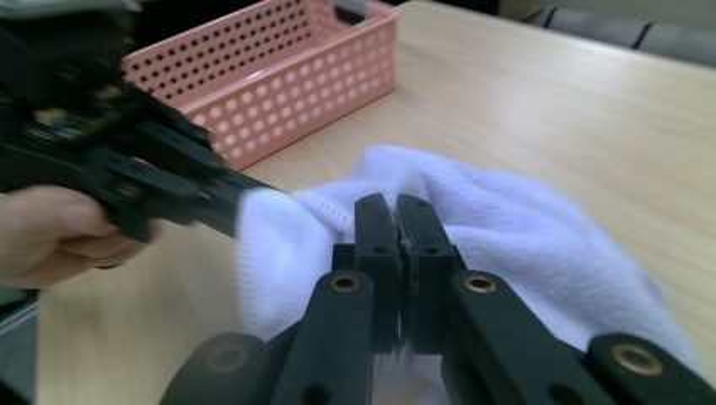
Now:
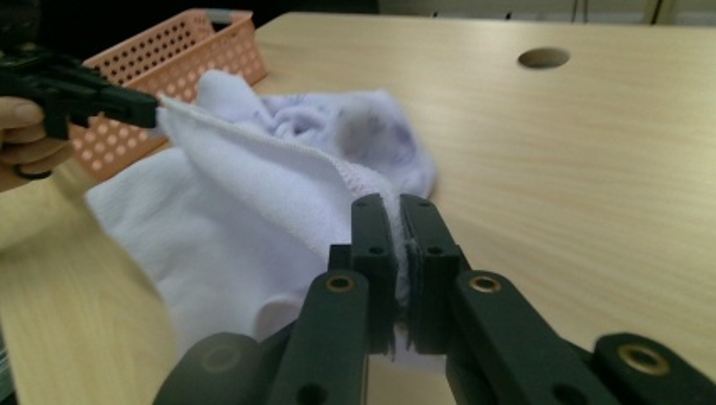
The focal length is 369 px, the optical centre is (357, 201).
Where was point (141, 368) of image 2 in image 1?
out of view
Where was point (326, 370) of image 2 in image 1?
on the gripper
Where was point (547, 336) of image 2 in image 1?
on the gripper
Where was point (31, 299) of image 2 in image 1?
[77, 378]
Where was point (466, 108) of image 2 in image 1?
out of view
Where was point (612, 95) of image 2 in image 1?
out of view
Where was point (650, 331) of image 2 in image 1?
out of view
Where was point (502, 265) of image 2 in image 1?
out of view
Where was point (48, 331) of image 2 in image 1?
out of view
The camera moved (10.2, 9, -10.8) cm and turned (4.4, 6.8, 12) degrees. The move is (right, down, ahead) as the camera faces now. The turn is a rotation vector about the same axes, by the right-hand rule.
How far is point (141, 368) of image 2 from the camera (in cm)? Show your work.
Same point in image 1: out of view, so can't triangulate
Depth by eye ≈ 24.1 cm
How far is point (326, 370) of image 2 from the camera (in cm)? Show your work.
Same point in image 1: it moves with the camera, so can't triangulate
Depth by eye ≈ 4.9 cm
